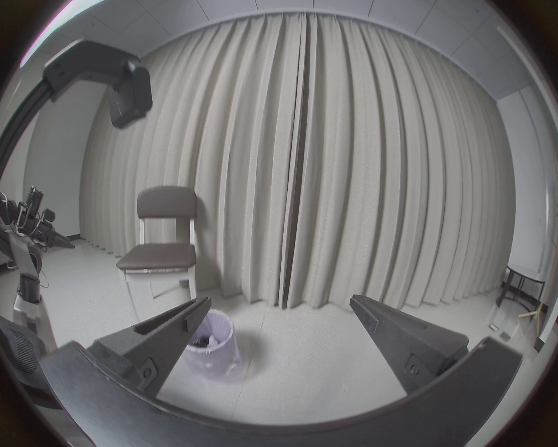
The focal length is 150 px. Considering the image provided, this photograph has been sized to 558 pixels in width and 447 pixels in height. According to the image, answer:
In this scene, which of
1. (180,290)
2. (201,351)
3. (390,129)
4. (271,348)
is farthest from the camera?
(180,290)

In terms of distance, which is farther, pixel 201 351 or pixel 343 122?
pixel 343 122

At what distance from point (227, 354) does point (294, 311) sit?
2.099 ft

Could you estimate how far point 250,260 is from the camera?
0.950 meters

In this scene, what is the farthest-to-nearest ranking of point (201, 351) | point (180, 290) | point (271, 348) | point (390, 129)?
point (180, 290) → point (390, 129) → point (271, 348) → point (201, 351)

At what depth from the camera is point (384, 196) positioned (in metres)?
0.815

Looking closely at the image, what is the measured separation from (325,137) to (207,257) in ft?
3.863

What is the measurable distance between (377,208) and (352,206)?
15.1 cm

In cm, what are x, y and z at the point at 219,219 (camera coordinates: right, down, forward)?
(-39.3, -3.1, 97.6)

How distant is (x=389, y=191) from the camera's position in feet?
2.615

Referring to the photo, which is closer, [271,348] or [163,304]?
[271,348]

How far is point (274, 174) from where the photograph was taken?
0.907 m

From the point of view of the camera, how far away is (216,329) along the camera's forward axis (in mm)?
557

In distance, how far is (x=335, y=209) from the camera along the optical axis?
87.1 cm

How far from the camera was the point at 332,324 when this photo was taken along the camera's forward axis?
32.55 inches

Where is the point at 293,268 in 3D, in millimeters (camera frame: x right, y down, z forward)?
(98, 280, 926)

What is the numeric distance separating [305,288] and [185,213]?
955 millimetres

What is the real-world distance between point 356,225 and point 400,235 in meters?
0.339

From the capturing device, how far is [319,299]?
3.144 ft

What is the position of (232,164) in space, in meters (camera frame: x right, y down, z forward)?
(-0.293, -0.387, 0.914)

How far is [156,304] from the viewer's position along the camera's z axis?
777 mm

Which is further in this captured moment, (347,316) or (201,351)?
(347,316)

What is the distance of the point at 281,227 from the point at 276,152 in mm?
467
